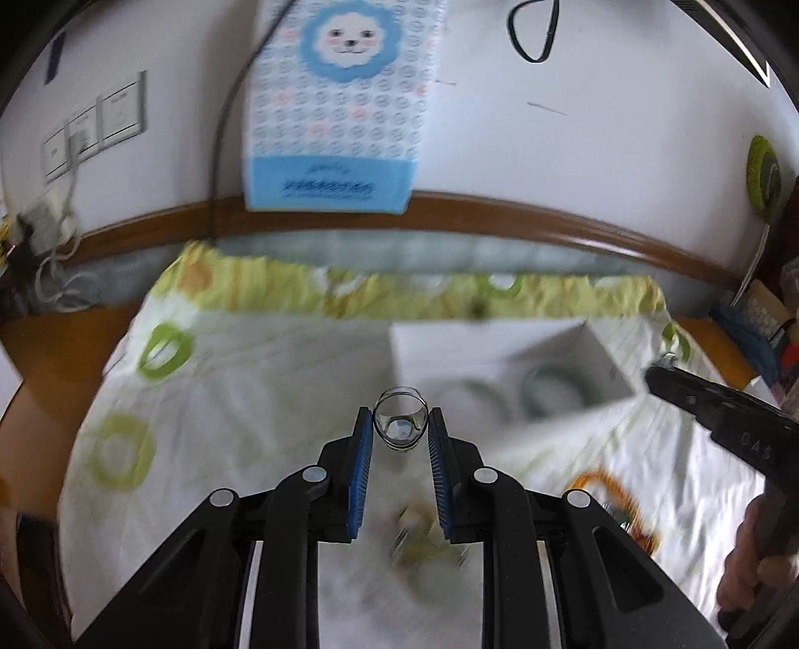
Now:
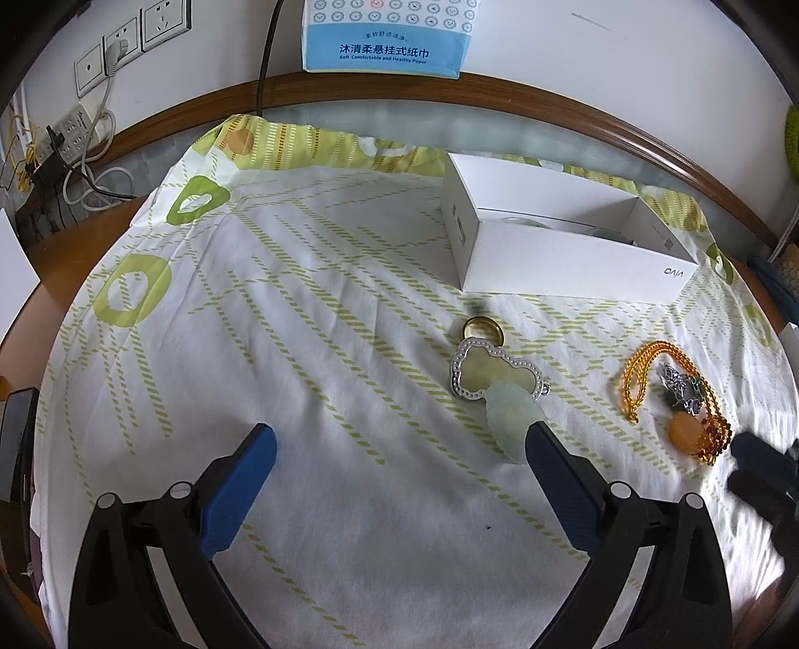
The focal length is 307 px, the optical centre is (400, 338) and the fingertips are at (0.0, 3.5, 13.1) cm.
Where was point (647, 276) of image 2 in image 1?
[582, 426]
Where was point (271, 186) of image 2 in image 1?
[230, 338]
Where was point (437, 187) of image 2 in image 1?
[383, 342]
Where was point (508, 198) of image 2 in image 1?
[449, 359]
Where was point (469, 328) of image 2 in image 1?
[406, 514]
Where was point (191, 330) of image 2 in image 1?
[183, 506]
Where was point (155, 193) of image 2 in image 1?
[124, 343]
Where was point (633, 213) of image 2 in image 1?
[580, 340]
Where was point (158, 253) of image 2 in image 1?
[136, 416]
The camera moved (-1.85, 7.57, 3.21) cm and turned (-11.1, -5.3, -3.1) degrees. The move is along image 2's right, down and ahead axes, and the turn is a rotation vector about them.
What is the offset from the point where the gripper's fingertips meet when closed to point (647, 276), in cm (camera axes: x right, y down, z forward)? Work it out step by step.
Match in image 1: (582, 426)
Lens distortion: too large to triangulate
Depth ≈ 15.1 cm
Right of the camera ≈ 16.4 cm
Down from the camera ≈ -4.1 cm
From the fingertips = (right, down, depth) - fingertips = (16.4, -4.1, 15.1) - (0.0, 3.5, 13.1) = (16.4, -7.6, 2.0) cm
Between the fingers? no
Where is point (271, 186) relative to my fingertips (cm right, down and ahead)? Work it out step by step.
Match in image 1: (230, 338)
Lens distortion: too large to triangulate
Depth ≈ 23.2 cm
Right of the camera ≈ -11.4 cm
Down from the camera ≈ -13.5 cm
From the fingertips = (right, down, depth) - fingertips = (-11.4, -13.5, 23.2) - (0.0, 3.5, 13.1) = (-11.4, -17.0, 10.1) cm
Between the fingers? no
